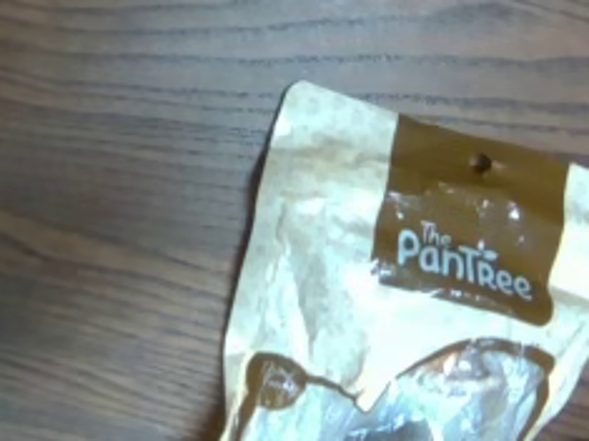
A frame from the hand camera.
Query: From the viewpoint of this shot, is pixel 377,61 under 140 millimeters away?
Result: No
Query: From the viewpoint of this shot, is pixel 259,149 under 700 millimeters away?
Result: Yes
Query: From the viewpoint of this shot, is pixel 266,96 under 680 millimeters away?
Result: Yes
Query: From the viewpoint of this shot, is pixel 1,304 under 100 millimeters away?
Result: No
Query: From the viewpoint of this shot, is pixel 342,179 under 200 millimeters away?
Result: No
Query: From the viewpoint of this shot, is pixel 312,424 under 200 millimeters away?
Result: No
